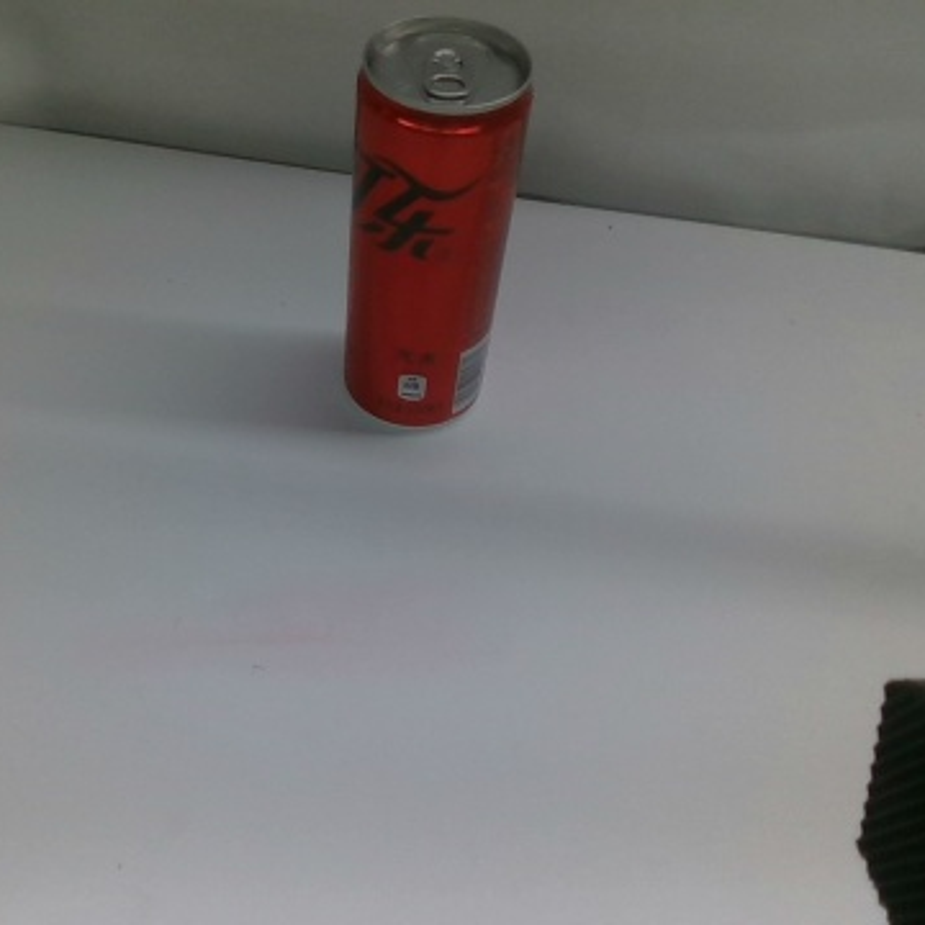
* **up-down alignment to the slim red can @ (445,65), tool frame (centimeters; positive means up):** +6.5
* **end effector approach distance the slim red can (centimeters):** 29.1
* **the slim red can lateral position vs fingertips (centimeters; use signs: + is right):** +2.4
